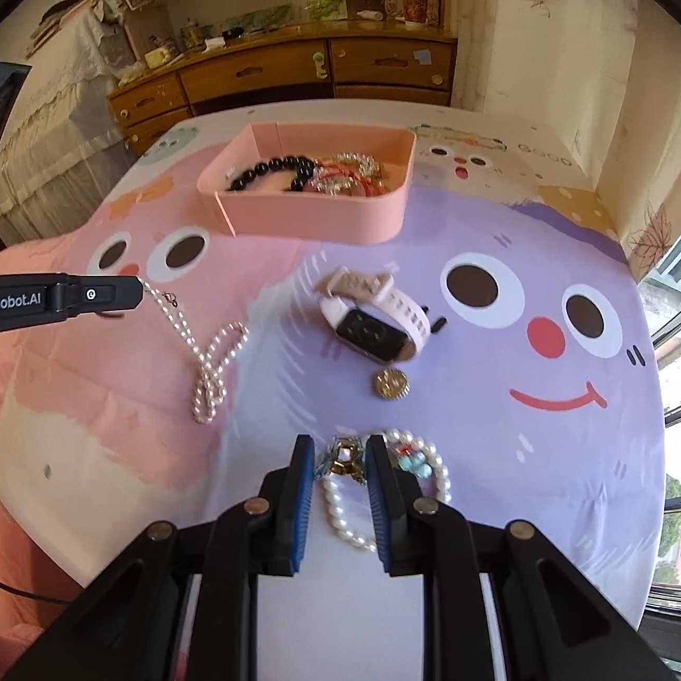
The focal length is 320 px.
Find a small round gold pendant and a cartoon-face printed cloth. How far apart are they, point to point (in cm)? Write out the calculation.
Small round gold pendant: pixel (391, 384), depth ≈ 18.8 cm
Cartoon-face printed cloth: pixel (522, 377), depth ≈ 18.6 cm
Gap in the image plane ≈ 9.0 cm
Depth gap = 18.8 - 18.6 = 0.2 cm
Straight-line distance = √(gap in the image plane² + depth gap²) = √(9.0² + 0.2²) = 9.0 cm
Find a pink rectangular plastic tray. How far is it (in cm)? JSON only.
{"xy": [317, 220], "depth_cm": 22.5}
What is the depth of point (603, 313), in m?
0.198
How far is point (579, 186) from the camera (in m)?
0.266
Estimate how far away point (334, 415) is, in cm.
18.9
